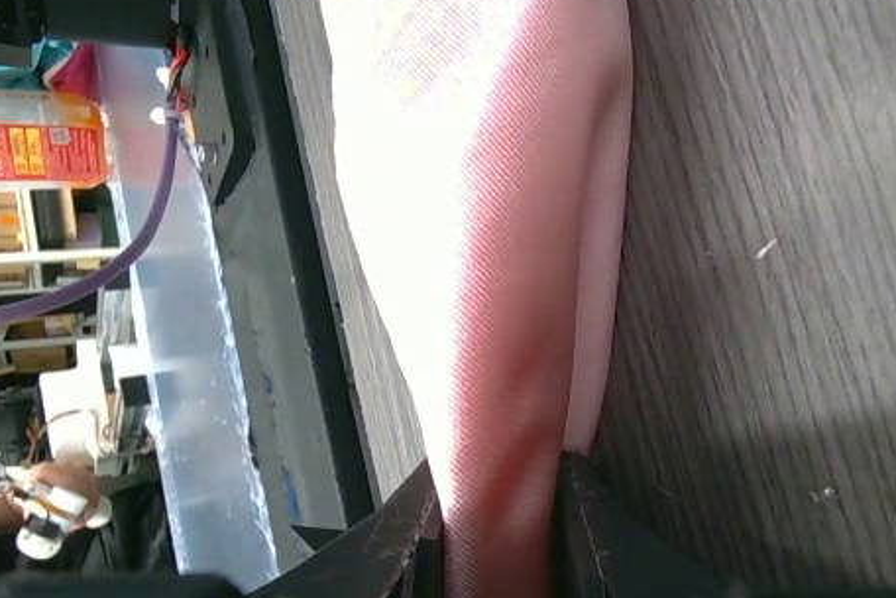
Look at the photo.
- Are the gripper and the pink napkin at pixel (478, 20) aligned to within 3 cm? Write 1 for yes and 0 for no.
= 0
